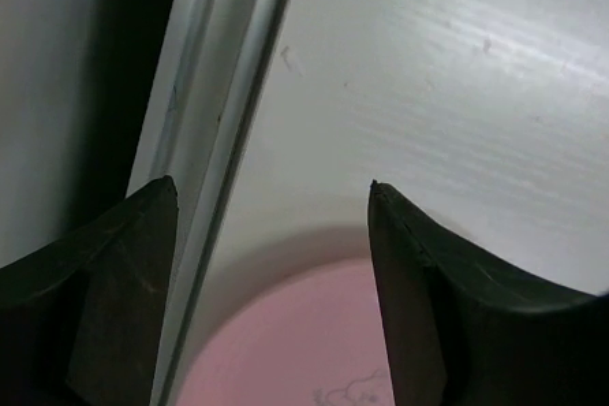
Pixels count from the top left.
fingertips to the pink plate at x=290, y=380: 0.177 m
